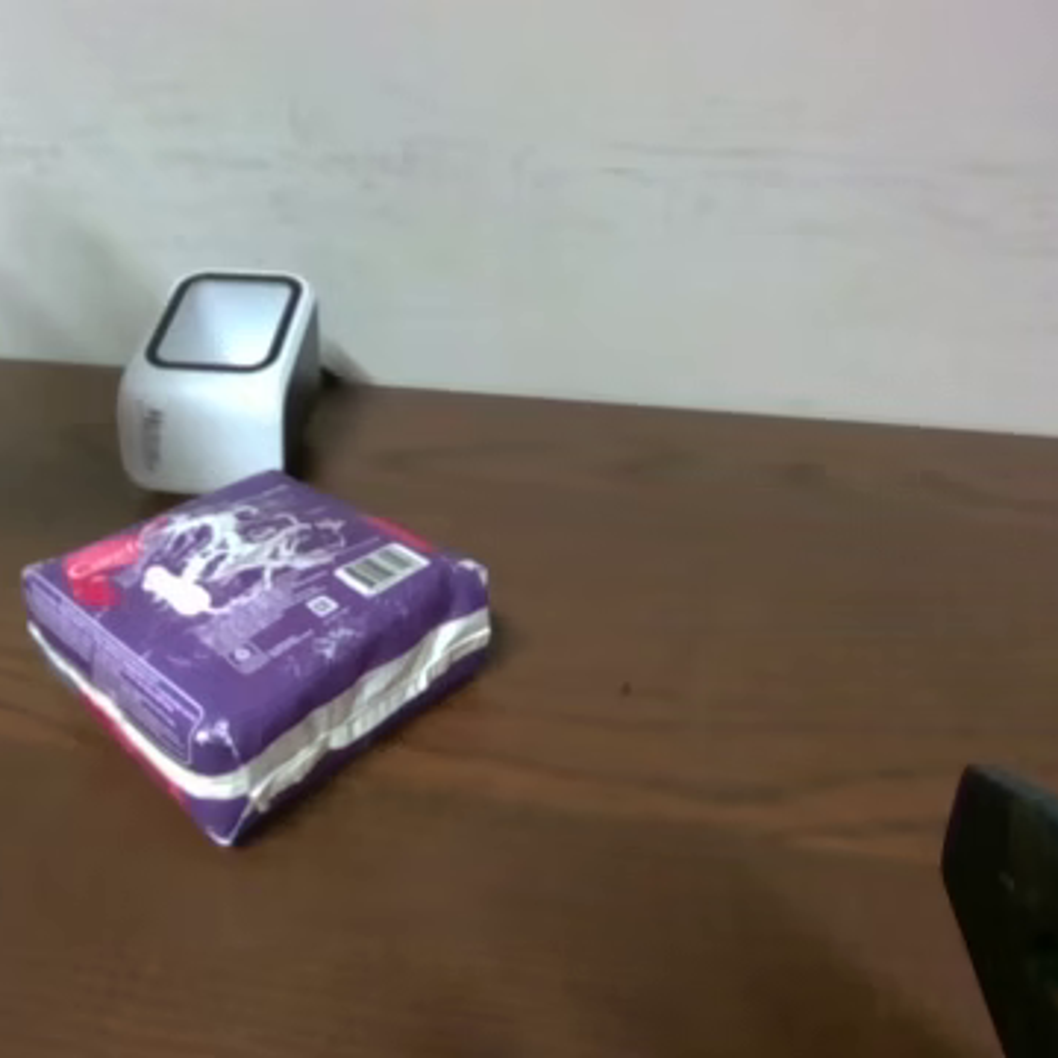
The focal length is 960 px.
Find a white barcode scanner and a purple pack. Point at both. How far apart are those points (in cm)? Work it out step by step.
White barcode scanner: at (218, 392), depth ≈ 46.8 cm
Purple pack: at (263, 621), depth ≈ 30.9 cm
Offset across the image ≈ 10.9 cm
Depth offset = 46.8 - 30.9 = 15.9 cm
Distance = sqrt(offset across the image^2 + depth offset^2) = sqrt(10.9^2 + 15.9^2) = 19.3 cm
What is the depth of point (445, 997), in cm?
26.0
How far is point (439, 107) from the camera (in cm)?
53.3
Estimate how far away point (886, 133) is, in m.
0.500
